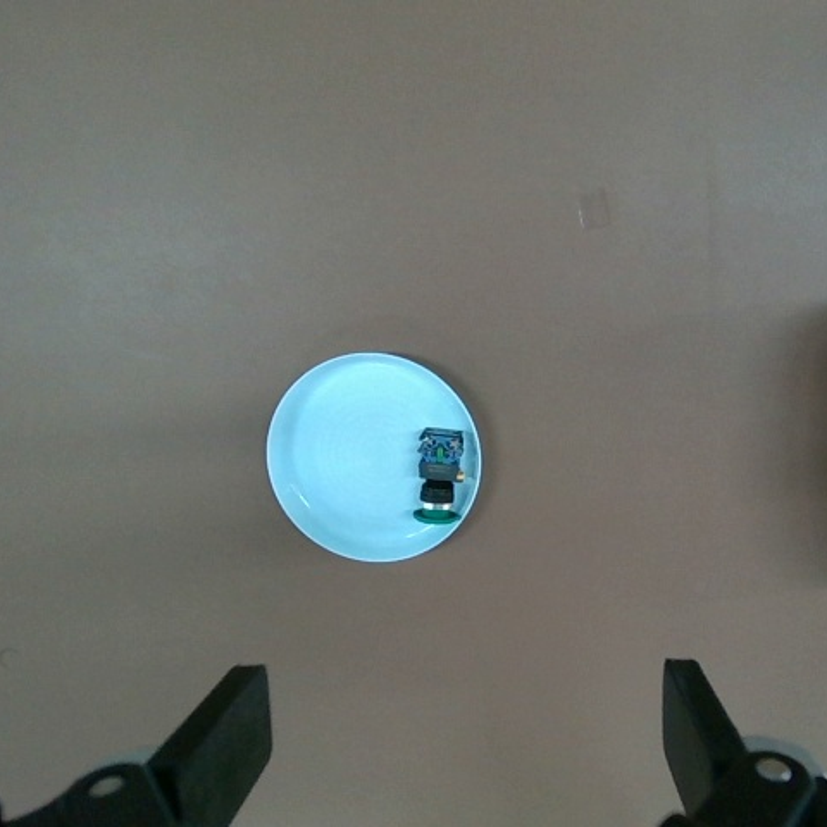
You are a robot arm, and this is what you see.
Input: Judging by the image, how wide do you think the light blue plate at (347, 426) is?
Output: 18.2 centimetres or so.
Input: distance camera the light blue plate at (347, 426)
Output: The light blue plate at (347, 426) sits about 57.6 centimetres away.
